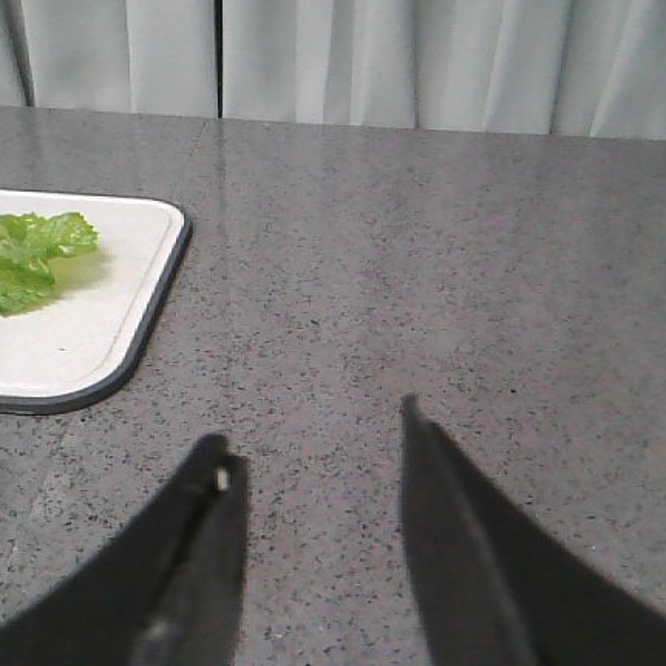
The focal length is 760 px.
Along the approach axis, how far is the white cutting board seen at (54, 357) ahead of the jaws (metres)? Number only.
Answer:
0.286
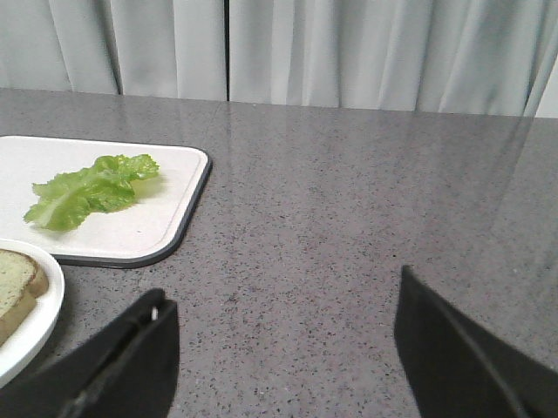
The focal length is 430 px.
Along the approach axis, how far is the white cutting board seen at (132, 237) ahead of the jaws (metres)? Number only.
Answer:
0.286
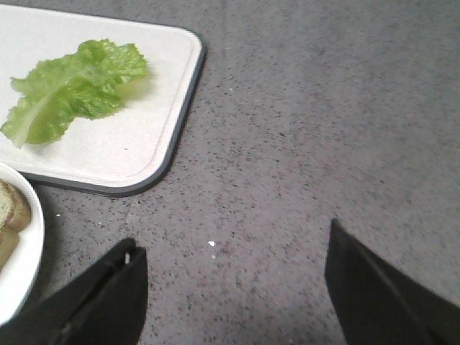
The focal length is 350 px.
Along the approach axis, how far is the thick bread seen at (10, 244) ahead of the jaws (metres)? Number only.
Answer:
0.126
